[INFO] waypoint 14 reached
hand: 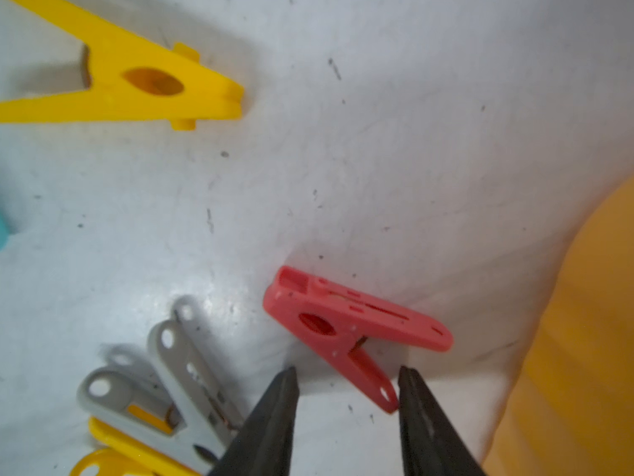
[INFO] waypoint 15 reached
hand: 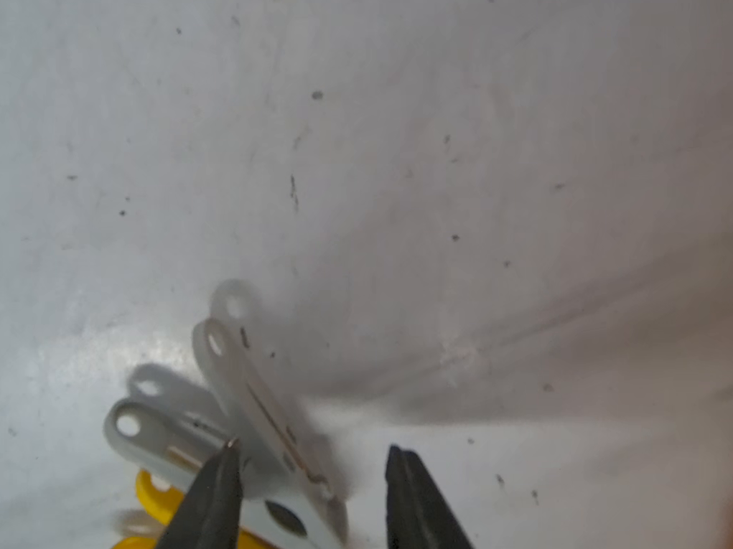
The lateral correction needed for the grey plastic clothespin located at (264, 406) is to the left.
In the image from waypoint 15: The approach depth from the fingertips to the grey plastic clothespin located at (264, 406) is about 1.1 centimeters.
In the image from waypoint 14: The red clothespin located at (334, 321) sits 3.2 centimeters from the gripper's fingertips.
